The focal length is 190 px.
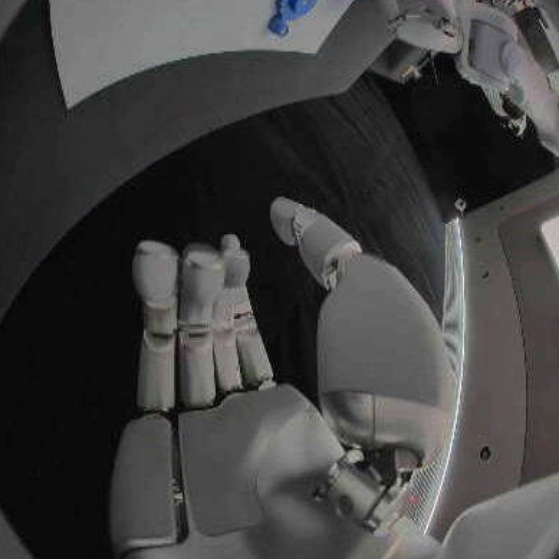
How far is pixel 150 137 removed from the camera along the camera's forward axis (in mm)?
187

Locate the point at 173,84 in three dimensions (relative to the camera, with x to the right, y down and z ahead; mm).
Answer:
(-116, -171, 149)

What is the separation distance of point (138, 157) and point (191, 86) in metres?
0.102

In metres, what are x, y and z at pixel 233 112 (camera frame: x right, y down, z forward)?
(-0.082, -0.240, 0.291)

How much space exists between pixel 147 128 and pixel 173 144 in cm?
6.9

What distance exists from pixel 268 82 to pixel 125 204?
0.290m

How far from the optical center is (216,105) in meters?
0.239

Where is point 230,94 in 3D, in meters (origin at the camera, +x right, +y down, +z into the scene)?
(-0.075, -0.229, 0.239)

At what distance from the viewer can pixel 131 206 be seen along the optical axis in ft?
0.743

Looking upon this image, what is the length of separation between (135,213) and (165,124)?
0.113m

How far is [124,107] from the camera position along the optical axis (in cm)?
12.2

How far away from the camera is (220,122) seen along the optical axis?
28.9 cm

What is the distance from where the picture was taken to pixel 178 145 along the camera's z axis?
9.91 inches

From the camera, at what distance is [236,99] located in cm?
26.3

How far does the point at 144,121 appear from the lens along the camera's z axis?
0.158 meters

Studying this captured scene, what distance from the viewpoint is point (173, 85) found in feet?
0.492
